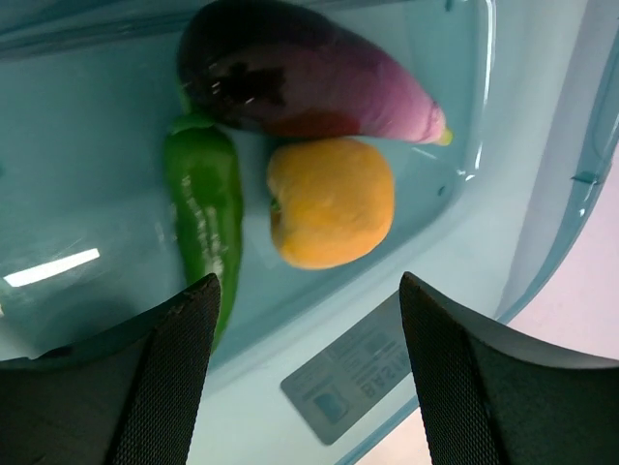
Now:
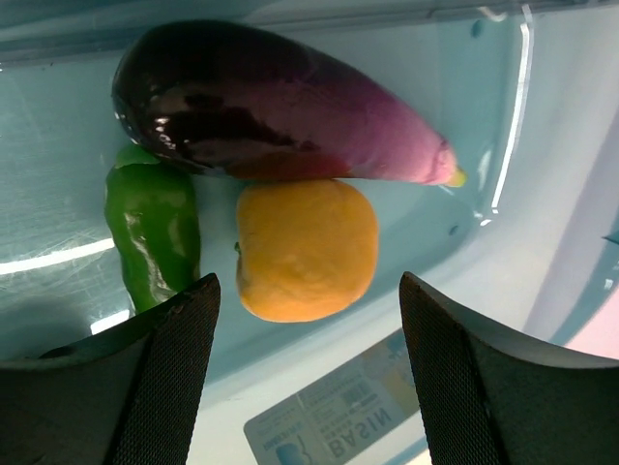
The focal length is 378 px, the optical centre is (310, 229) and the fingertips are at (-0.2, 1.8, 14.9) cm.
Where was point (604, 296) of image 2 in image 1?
[580, 225]
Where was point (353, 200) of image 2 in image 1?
[371, 151]
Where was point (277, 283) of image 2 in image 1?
[317, 226]
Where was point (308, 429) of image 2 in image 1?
[339, 379]
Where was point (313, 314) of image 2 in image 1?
[350, 254]
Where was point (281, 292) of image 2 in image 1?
[322, 234]
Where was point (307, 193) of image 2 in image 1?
[333, 146]
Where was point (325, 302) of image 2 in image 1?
[359, 241]
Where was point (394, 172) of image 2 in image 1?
[398, 129]
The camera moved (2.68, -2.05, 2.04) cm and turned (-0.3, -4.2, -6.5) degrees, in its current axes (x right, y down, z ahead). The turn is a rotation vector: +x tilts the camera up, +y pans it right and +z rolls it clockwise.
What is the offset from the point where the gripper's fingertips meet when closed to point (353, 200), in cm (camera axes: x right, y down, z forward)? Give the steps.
In image 1: (371, 151)
Lens distortion: small
Corrected for the turn = (371, 151) rotated by (0.3, 4.2, 6.5) degrees = (409, 157)
Parallax in x = 409 − 353 = 56 px
Pixels from centre = 409 − 310 = 99 px
Depth = (focal length × move right − pixels from centre × move ahead) ÷ parallax = (378 × 2.68 − 99 × 2.04) ÷ 56 = (1013.04 − 201.96) ÷ 56 = 811.08 ÷ 56 = 14.5 cm
Right of the camera = (x − centre x) × depth ÷ focal length = (353 − 310) × 14.5 ÷ 378 = 1.6 cm
Down from the camera = (y − centre y) × depth ÷ focal length = (200 − 229) × 14.5 ÷ 378 = -1.1 cm
From the fingertips = (right, down, depth) − fingertips = (1.6, -1.1, 14.5) − (-0.2, 1.8, 14.9) = (1.8, -2.9, -0.4) cm
If I closed now, would that point be between the fingertips? no
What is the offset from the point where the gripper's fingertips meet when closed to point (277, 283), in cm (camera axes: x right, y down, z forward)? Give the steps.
In image 1: (317, 226)
Lens distortion: small
Corrected for the turn = (317, 226) rotated by (0.3, 4.2, 6.5) degrees = (345, 226)
Parallax in x = 345 − 277 = 68 px
Pixels from centre = 345 − 310 = 35 px
Depth = (focal length × move right − pixels from centre × move ahead) ÷ parallax = (378 × 2.68 − 35 × 2.04) ÷ 68 = (1013.04 − 71.4) ÷ 68 = 941.64 ÷ 68 = 13.8 cm
Right of the camera = (x − centre x) × depth ÷ focal length = (277 − 310) × 13.8 ÷ 378 = -1.2 cm
Down from the camera = (y − centre y) × depth ÷ focal length = (283 − 229) × 13.8 ÷ 378 = 2.0 cm
From the fingertips = (right, down, depth) − fingertips = (-1.2, 2.0, 13.8) − (-0.2, 1.8, 14.9) = (-1.0, 0.2, -1.1) cm
If I closed now, would that point be between the fingertips? yes
